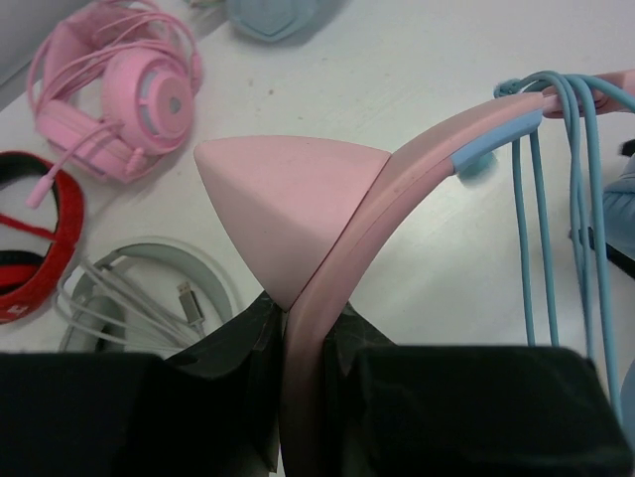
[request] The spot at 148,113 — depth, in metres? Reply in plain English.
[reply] In camera coordinates, the spot at 148,113 has a depth of 0.363 m.
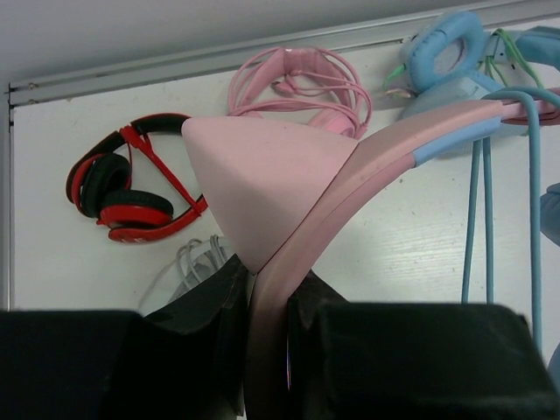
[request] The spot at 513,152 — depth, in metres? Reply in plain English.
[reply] In camera coordinates, the spot at 513,152 has a depth of 0.464 m.
